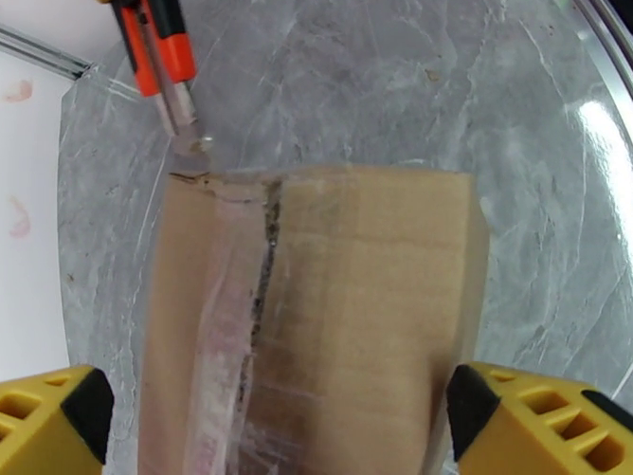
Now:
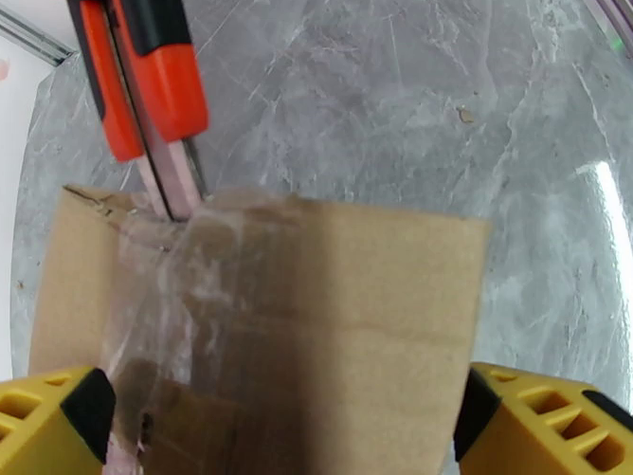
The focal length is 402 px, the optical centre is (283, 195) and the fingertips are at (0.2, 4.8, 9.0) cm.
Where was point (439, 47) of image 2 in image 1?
[407, 23]
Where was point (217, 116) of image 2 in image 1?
[235, 101]
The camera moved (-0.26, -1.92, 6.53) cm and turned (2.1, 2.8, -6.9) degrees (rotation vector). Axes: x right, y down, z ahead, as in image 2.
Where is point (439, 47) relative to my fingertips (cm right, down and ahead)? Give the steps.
Match in image 1: (407, 23)
Lens distortion: small
Without the rotation = (407, 23) rotated by (-2.1, -2.8, 6.9) degrees = (402, 57)
Parallax in x = 402 - 439 = -37 px
Pixels from centre = 402 - 283 = 119 px
Depth = (focal length · move right - pixels from centre · move ahead) / parallax = (402 · (-0.26) - 119 · 6.53) / (-37) = (-104.52 - 777.07) / (-37) = -881.59 / (-37) = 23.8 cm
Right of the camera ≈ 10.4 cm
Down from the camera ≈ -9.9 cm
From the fingertips = (right, down, depth) - fingertips = (10.4, -9.9, 23.8) - (0.2, 4.8, 9.0) = (10.2, -14.7, 14.8) cm
Is that point where the fingertips would close? no
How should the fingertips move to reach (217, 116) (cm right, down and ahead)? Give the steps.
Match in image 1: (235, 101)
Lens distortion: small
Without the rotation = (235, 101) rotated by (-2.1, -2.8, 6.9) degrees = (226, 110)
Parallax in x = 226 - 217 = 9 px, too small to triangulate
Depth by eye ≈ 32.6 cm
Right of the camera ≈ -5.5 cm
Down from the camera ≈ -6.6 cm
From the fingertips = (right, down, depth) - fingertips = (-5.5, -6.6, 32.6) - (0.2, 4.8, 9.0) = (-5.7, -11.4, 23.6) cm
Is that point where the fingertips would close? no
